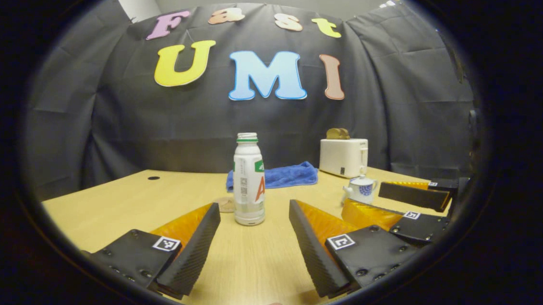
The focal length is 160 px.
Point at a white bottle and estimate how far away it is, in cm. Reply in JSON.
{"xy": [248, 170], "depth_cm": 27.1}
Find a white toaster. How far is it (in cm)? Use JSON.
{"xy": [343, 162], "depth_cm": 56.5}
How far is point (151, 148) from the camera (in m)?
0.670
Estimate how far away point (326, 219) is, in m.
0.097
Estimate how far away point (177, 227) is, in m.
0.087
